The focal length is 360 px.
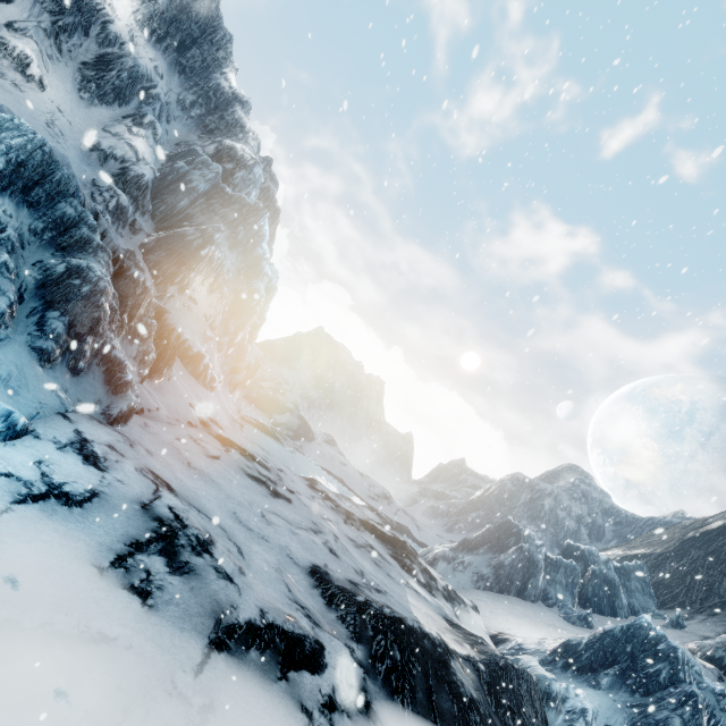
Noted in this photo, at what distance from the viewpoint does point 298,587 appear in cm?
938

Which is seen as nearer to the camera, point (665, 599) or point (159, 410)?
point (159, 410)

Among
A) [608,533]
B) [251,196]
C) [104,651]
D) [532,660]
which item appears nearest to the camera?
[104,651]

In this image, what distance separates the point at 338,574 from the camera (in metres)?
11.3

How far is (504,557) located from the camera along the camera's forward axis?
29.3 meters

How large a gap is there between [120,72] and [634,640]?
42.7 meters

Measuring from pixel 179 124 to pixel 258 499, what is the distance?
3117 cm

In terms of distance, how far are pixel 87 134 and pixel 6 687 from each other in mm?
25454

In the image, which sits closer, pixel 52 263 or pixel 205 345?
pixel 52 263

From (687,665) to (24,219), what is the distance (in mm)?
30915

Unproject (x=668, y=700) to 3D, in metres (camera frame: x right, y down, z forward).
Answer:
(12.91, 14.25, 15.33)

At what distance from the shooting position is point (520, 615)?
80.0 feet

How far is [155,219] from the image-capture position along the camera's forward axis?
77.3 ft

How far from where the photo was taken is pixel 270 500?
47.9ft

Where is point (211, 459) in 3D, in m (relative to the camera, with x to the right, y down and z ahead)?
(-5.70, 3.65, 13.66)

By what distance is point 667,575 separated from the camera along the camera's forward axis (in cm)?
3331

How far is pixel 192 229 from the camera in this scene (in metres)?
23.0

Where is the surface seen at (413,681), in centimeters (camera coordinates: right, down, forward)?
(119, 750, 855)

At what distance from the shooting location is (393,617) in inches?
385

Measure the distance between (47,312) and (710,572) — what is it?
4959 centimetres

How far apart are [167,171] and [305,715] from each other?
2866 cm

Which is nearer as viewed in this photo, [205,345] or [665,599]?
[205,345]

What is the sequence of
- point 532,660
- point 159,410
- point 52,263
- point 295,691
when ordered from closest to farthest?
1. point 295,691
2. point 52,263
3. point 159,410
4. point 532,660
